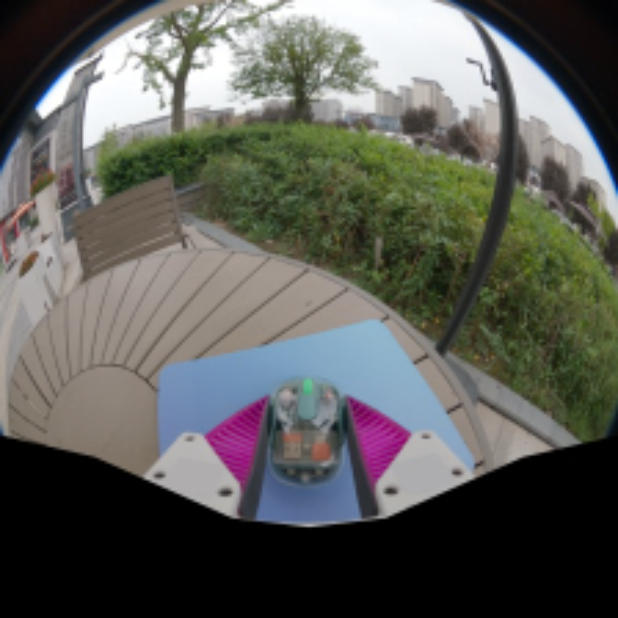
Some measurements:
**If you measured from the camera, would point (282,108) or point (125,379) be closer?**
Point (125,379)

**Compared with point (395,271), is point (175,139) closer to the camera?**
No

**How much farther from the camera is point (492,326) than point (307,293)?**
71 centimetres

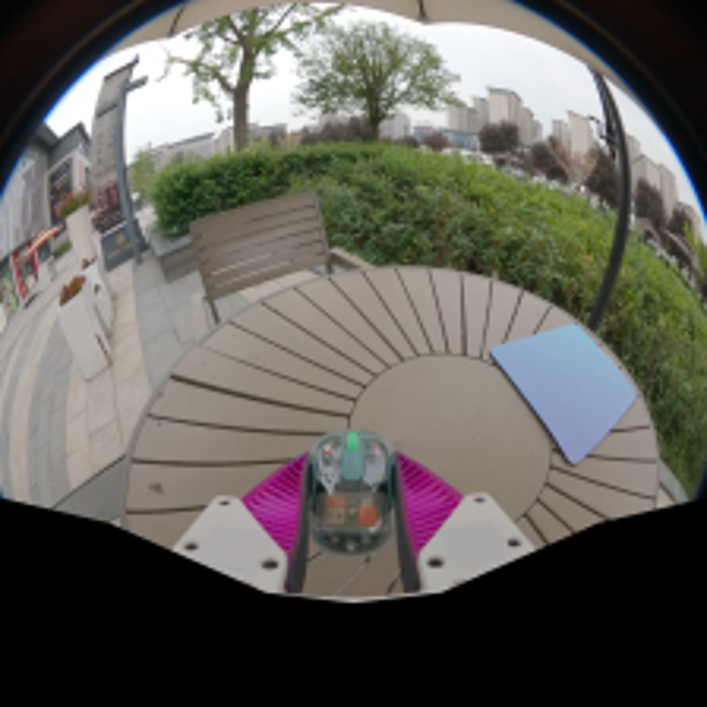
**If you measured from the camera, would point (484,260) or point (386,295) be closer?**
Point (386,295)

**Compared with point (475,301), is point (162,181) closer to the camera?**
No

